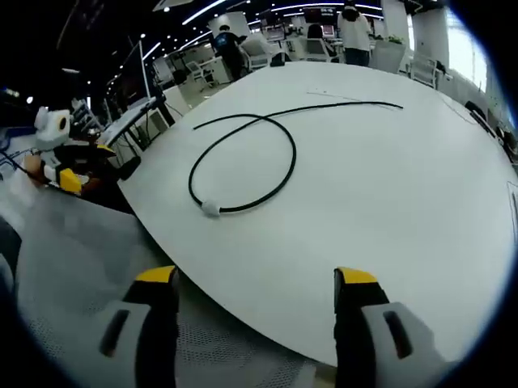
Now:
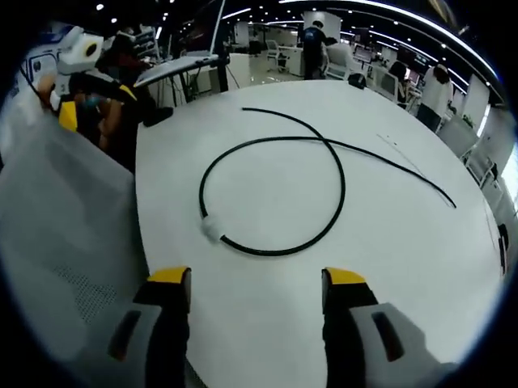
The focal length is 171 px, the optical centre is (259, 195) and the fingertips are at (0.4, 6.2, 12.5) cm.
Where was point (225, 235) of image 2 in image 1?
[221, 207]
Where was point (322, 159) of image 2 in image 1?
[267, 131]
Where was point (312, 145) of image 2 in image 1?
[255, 126]
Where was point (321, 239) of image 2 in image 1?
[289, 180]
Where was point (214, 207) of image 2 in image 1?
[205, 195]
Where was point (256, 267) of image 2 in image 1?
[250, 217]
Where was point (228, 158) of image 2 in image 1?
[200, 165]
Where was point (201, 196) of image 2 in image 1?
[193, 195]
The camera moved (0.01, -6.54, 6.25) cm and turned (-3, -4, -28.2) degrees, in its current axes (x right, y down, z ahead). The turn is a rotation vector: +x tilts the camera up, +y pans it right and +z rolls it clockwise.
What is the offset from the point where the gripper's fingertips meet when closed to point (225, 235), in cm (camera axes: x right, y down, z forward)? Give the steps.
In image 1: (221, 207)
Lens distortion: small
Corrected for the turn = (221, 207) rotated by (3, 4, 28.2) degrees = (234, 182)
Disparity in y = 182 − 235 = -53 px
Pixels from centre = 182 − 195 = -13 px
Depth = (focal length × move down − pixels from centre × move ahead) / disparity = (171 × (-6.54) − (-13) × 6.25) / (-53) = (-1118.34 − (-81.25)) / (-53) = -1037.09 / (-53) = 19.6 cm
Right of the camera ≈ -4.0 cm
Down from the camera ≈ 4.8 cm
From the fingertips = (right, down, depth) − fingertips = (-4.0, 4.8, 19.6) − (0.4, 6.2, 12.5) = (-4.4, -1.4, 7.1) cm
Would closing now pinch that exact spot? no
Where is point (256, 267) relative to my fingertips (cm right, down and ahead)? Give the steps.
In image 1: (250, 217)
Lens distortion: too large to triangulate
Depth ≈ 18.0 cm
Right of the camera ≈ -0.3 cm
Down from the camera ≈ 8.2 cm
From the fingertips = (right, down, depth) − fingertips = (-0.3, 8.2, 18.0) − (0.4, 6.2, 12.5) = (-0.7, 2.0, 5.5) cm
Would closing now pinch that exact spot? no
